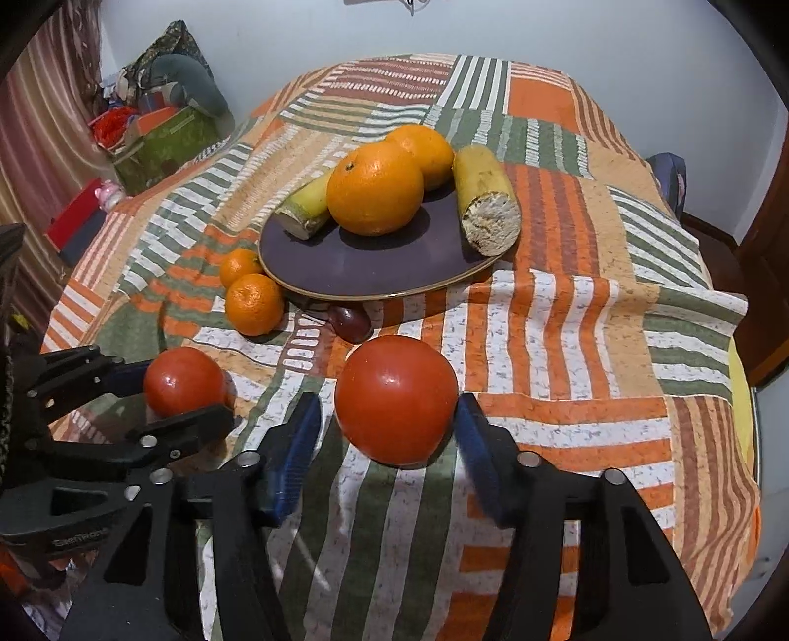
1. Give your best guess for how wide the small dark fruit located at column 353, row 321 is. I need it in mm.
22 millimetres
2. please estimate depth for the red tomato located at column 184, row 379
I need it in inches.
The red tomato located at column 184, row 379 sits about 4.8 inches away.
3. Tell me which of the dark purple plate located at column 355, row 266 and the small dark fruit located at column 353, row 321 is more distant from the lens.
It would be the dark purple plate.
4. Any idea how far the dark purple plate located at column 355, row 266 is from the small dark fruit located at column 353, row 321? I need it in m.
I'd say 0.048 metres.
